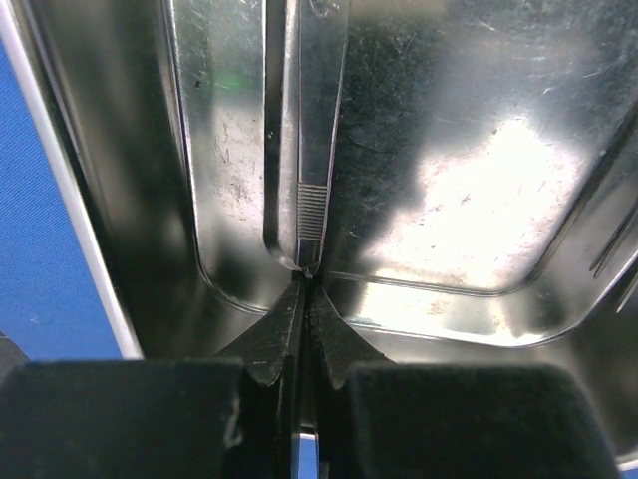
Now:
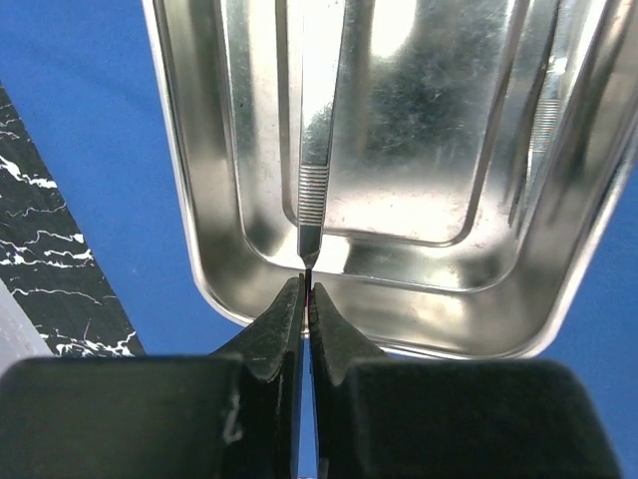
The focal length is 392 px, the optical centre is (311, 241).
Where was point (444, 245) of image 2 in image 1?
[495, 294]
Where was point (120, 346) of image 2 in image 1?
hidden
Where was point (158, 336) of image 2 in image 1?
hidden
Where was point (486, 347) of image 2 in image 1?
hidden
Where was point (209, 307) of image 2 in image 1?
hidden
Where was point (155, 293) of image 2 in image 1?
[74, 337]
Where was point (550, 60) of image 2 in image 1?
out of view
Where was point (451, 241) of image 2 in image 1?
[506, 290]
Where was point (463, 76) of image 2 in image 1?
[600, 59]
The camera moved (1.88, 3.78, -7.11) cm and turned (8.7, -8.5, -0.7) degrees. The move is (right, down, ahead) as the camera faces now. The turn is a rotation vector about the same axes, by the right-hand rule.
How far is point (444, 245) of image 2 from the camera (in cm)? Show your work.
Same point in image 1: (495, 294)
Lens distortion: small
Corrected for the turn = (495, 294) rotated by (-8.7, 8.5, 0.7) degrees = (579, 367)
Parallax in x = 579 - 444 = 135 px
Pixels from centre = 579 - 311 = 268 px
Depth = (focal length * move right - pixels from centre * move ahead) / parallax = (392 * 1.88 - 268 * (-7.11)) / 135 = (736.96 - (-1905.48)) / 135 = 2642.44 / 135 = 19.6 cm
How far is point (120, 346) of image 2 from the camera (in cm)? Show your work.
Same point in image 1: hidden, so can't triangulate
Depth by eye ≈ 31.3 cm
